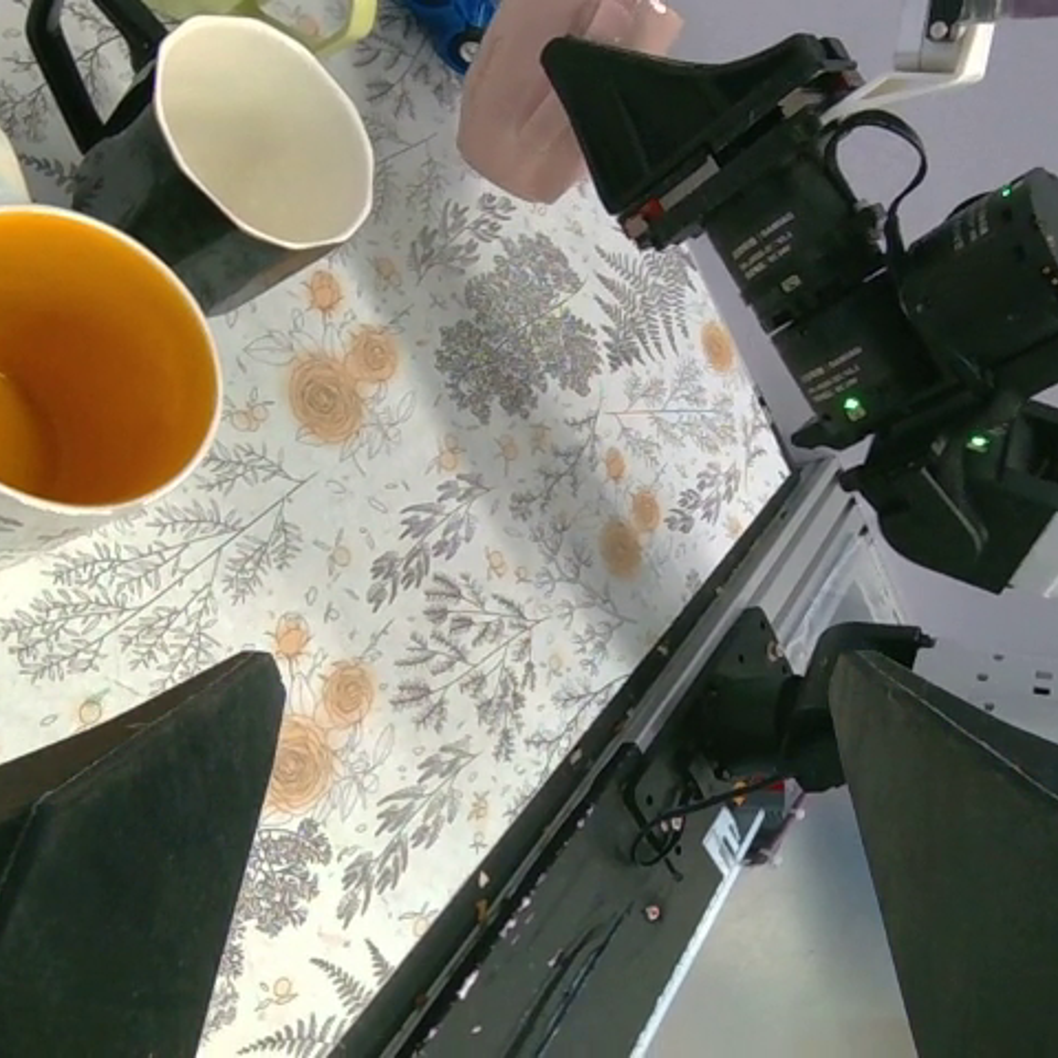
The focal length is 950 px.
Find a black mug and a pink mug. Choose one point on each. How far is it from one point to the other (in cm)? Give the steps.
Black mug: at (230, 164), depth ≈ 34.8 cm
Pink mug: at (514, 137), depth ≈ 43.8 cm
Gap in the image plane ≈ 11.0 cm
Depth gap = 43.8 − 34.8 = 9.0 cm
Distance = √(gap in the image plane² + depth gap²) = √(11.0² + 9.0²) = 14.2 cm
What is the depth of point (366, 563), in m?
0.458
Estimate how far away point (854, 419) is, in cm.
38.8
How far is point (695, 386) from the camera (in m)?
0.699
